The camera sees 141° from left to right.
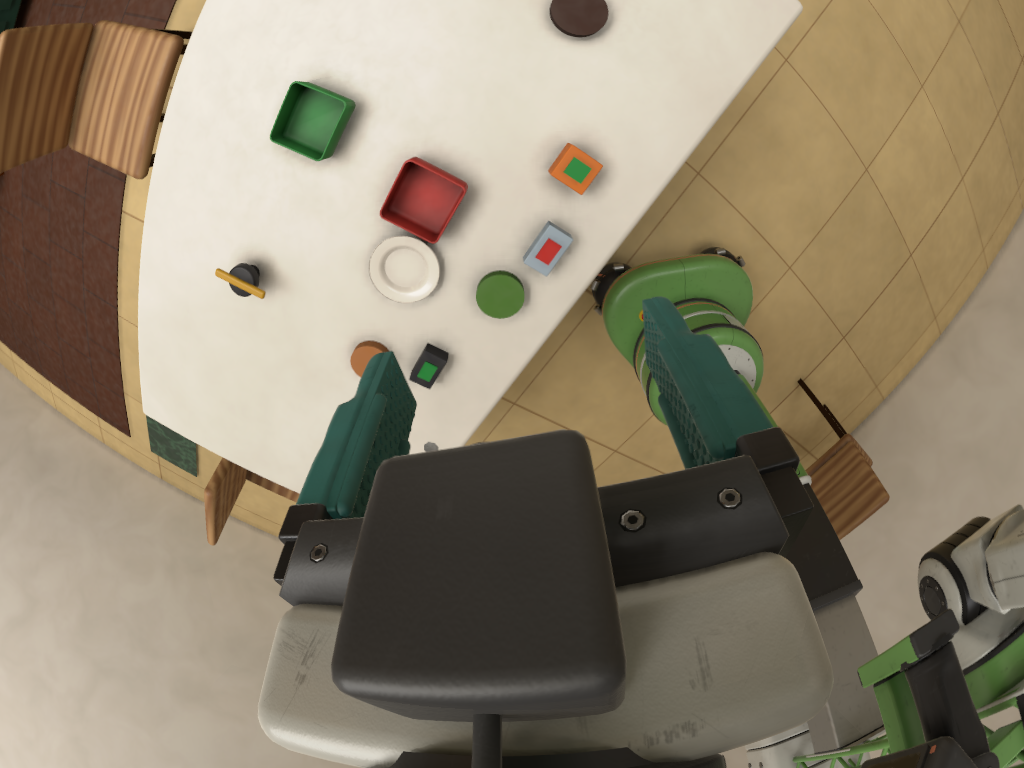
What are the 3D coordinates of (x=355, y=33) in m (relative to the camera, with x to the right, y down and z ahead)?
(-0.226, -0.506, 0.419)

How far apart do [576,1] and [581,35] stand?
5.4 cm

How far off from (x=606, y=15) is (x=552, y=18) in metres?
0.07

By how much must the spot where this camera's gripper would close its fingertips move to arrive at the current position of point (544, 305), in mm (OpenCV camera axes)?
(52, -124, 546)

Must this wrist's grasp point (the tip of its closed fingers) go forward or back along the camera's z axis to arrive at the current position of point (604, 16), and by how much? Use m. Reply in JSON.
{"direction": "forward", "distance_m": 0.244}

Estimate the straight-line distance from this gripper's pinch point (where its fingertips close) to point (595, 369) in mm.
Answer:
1598

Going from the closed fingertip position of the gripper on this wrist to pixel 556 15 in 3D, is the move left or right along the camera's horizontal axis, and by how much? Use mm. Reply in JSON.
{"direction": "right", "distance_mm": 57}

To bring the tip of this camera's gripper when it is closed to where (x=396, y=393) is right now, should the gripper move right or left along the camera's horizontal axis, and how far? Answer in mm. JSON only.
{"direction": "left", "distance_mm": 47}

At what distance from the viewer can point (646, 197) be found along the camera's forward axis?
587 mm

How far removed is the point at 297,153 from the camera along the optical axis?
0.52m

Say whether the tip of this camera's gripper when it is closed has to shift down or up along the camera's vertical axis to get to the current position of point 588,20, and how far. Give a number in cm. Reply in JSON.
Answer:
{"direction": "up", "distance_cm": 48.5}

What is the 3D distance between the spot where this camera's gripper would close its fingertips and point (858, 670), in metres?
0.40

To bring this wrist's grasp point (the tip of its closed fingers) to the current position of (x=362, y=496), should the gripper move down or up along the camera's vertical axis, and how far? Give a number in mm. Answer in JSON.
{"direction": "down", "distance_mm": 44}

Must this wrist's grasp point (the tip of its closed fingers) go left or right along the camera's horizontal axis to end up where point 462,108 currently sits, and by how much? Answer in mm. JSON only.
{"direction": "left", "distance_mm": 75}

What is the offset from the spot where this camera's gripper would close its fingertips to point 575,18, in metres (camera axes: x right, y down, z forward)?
(0.083, -0.486, 0.248)

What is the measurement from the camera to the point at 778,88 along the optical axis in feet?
3.24

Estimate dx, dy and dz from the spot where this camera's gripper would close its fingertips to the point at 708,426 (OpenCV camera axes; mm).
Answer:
(43, 21, -67)

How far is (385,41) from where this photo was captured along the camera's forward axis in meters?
0.43

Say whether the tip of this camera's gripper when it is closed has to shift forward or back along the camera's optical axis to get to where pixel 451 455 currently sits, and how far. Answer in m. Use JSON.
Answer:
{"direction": "back", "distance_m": 0.101}

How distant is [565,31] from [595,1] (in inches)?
2.58
